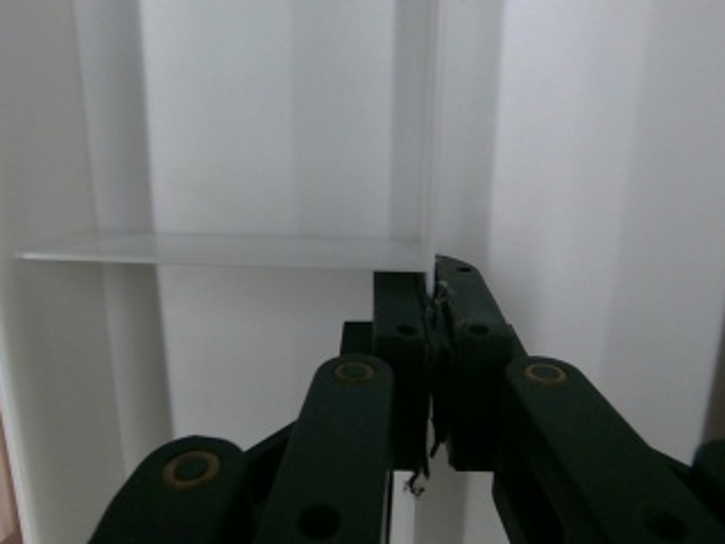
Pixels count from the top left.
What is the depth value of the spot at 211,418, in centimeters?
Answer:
Close to 13.6 centimeters.
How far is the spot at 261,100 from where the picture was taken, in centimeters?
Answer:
About 11.5 centimeters from the camera.
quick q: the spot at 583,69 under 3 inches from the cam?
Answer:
No
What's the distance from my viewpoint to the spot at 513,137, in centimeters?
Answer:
The camera is 11.2 centimeters from the spot at 513,137.
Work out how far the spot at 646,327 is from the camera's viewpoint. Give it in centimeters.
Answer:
Around 12.0 centimeters.
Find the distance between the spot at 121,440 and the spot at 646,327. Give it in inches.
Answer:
Roughly 5.6 inches in a straight line.
